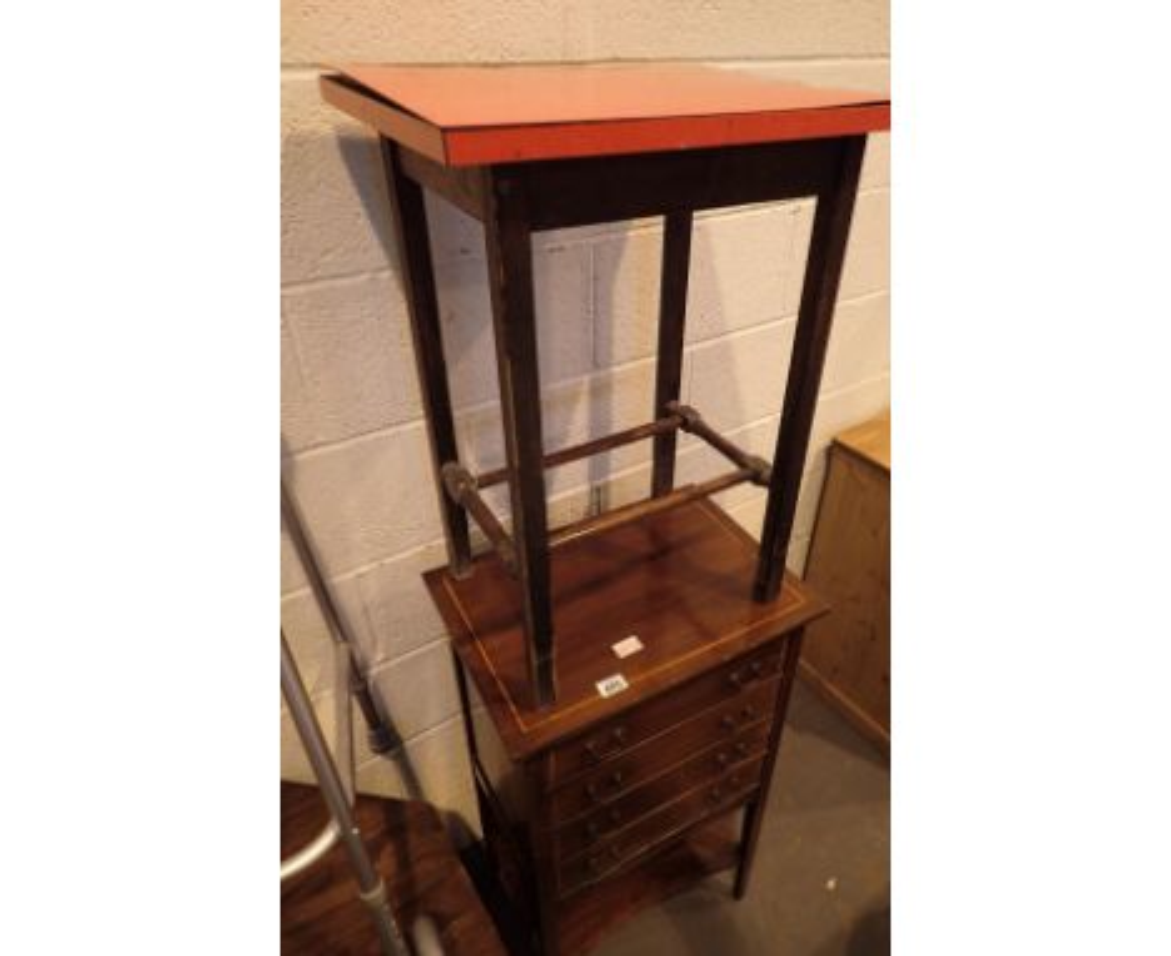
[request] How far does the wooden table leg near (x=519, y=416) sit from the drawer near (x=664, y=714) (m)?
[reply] 0.506
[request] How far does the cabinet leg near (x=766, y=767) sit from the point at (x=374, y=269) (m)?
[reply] 0.974
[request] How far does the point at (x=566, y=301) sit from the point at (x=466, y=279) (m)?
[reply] 0.162
